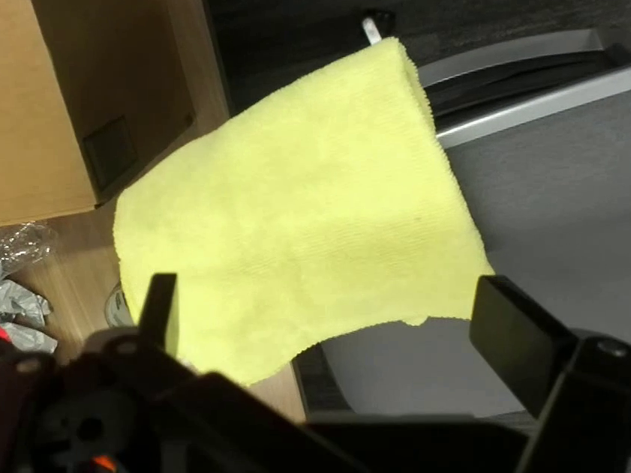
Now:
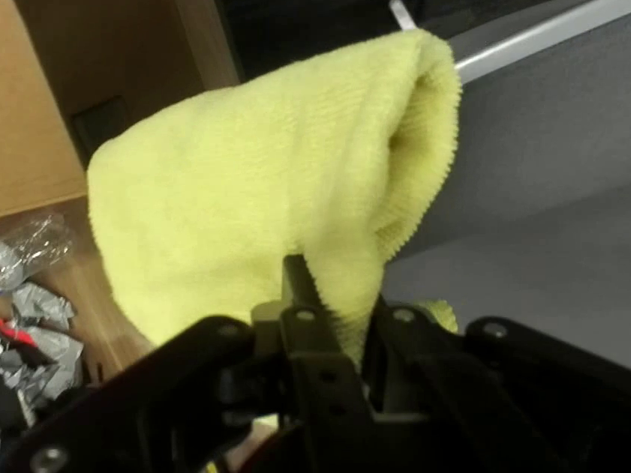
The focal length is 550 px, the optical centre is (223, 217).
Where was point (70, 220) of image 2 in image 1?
[53, 221]
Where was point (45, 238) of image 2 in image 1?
[28, 238]
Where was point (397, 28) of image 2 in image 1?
[367, 48]
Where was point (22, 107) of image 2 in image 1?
[40, 128]
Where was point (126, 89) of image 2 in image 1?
[129, 111]
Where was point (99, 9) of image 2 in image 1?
[108, 36]
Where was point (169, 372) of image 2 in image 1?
on the gripper
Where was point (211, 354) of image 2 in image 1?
on the gripper
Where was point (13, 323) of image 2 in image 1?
out of view
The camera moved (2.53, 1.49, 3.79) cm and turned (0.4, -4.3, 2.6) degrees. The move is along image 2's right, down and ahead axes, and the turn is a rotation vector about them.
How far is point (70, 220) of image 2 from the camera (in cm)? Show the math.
Match in image 1: (53, 221)
Lens distortion: small
Without the rotation = (53, 221) rotated by (-0.4, 4.3, -2.6) degrees = (98, 231)
Disparity in x = 98 - 70 = 28 px
Pixels from centre = 98 - 223 = -125 px
Depth = (focal length * move right - pixels from centre * move ahead) / disparity = (550 * 2.53 - (-125) * 3.79) / 28 = (1391.5 - (-473.75)) / 28 = 1865.25 / 28 = 66.6 cm
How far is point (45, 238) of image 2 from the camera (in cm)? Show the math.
Match in image 1: (28, 238)
Lens distortion: small
Without the rotation = (28, 238) rotated by (-0.4, 4.3, -2.6) degrees = (74, 249)
Disparity in x = 74 - 45 = 29 px
Pixels from centre = 74 - 223 = -149 px
Depth = (focal length * move right - pixels from centre * move ahead) / disparity = (550 * 2.53 - (-149) * 3.79) / 29 = (1391.5 - (-564.71)) / 29 = 1956.21 / 29 = 67.5 cm
